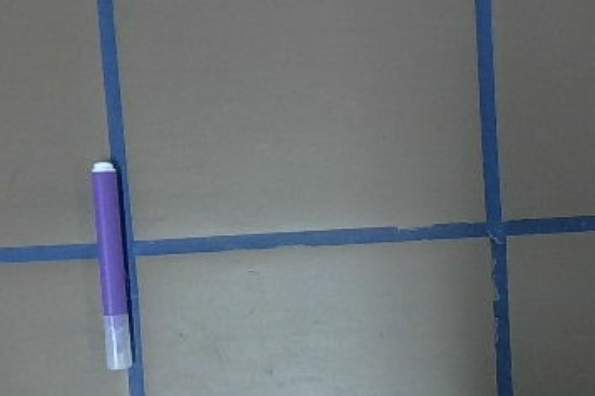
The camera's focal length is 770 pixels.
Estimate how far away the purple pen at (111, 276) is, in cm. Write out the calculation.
Physical span ≈ 13.4 cm
Edge pixels: (103, 162), (119, 368)
Span in pixels = √((119 − 103)² + (368 − 162)²) = 207 px
Depth = focal length × physical span ÷ span in pixels = 770 × 13.4 ÷ 207 = 49.8 cm
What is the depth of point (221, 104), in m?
0.497
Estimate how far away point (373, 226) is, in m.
0.500
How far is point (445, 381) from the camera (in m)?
0.505
